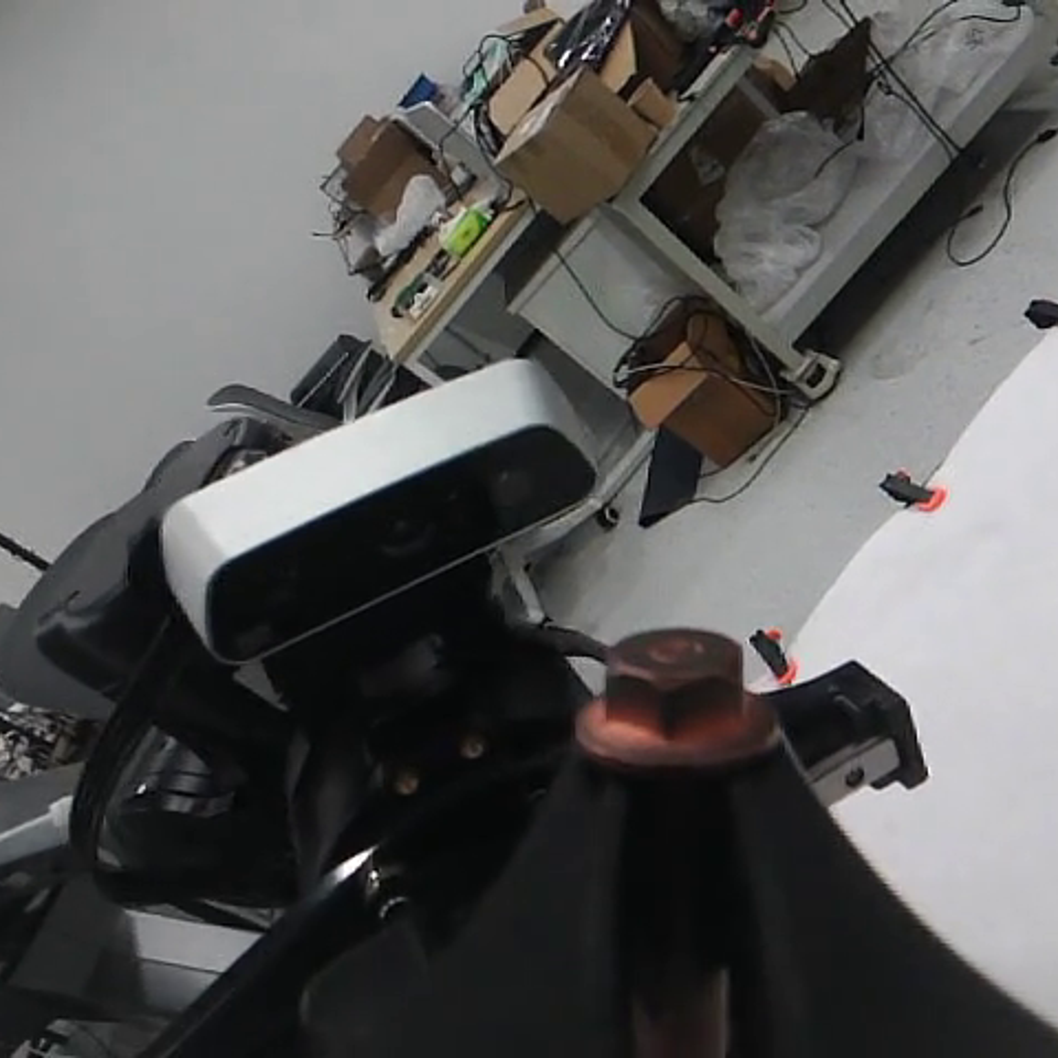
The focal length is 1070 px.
Question: With the gripper camera view in mind, would the box seen at 574,153 be wider than 200 mm? True or false?
Answer: true

Question: In the image, is the copper-coloured bolt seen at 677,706 up or down from the box seen at 574,153?
Answer: down

Question: would the box seen at 574,153 travel farther from the camera or closer to it on its way to the copper-coloured bolt?
Answer: closer

